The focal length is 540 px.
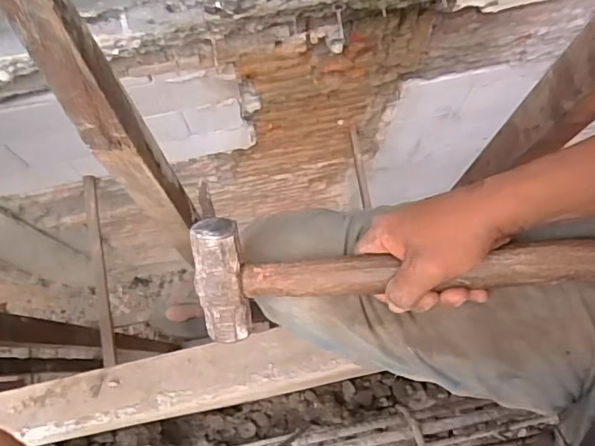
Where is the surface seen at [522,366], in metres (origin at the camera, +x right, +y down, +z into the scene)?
(0.179, 0.114, 0.430)

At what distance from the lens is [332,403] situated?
2.664ft

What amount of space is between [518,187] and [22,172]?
1.967m

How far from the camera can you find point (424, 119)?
2312 mm

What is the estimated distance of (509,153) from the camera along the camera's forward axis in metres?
0.861

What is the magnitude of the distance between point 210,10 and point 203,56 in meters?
0.237

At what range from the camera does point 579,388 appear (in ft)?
1.440

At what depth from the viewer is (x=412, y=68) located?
6.168 feet

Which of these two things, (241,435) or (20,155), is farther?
(20,155)

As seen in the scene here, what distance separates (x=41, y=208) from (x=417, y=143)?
5.602 ft

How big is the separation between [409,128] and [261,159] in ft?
2.151

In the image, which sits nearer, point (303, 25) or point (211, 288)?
point (211, 288)

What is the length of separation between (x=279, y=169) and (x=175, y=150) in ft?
2.018

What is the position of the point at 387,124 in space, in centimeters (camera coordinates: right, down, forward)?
(37.2, -41.0, 226.4)

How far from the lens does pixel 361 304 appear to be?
44.7 centimetres

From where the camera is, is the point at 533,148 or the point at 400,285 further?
the point at 533,148

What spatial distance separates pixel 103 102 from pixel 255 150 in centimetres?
183.6

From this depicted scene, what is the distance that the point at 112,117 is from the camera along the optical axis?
1.621 feet

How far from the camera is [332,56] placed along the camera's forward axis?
1.687 meters

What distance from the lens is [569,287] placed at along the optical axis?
0.414 meters

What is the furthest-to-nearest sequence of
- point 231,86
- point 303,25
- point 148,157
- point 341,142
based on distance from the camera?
1. point 341,142
2. point 231,86
3. point 303,25
4. point 148,157

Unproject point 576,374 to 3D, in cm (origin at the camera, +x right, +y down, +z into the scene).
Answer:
(22.1, 12.1, 43.0)

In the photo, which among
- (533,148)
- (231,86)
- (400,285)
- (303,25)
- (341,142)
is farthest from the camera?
(341,142)
